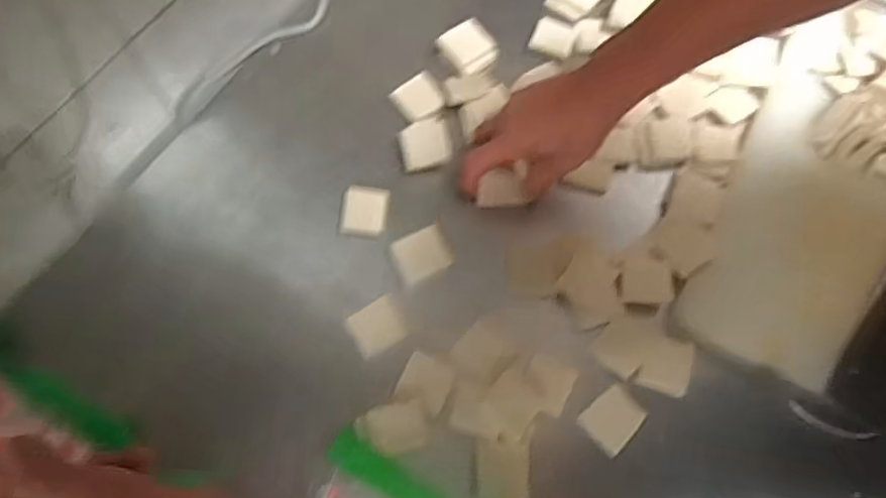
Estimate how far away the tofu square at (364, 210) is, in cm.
58.4
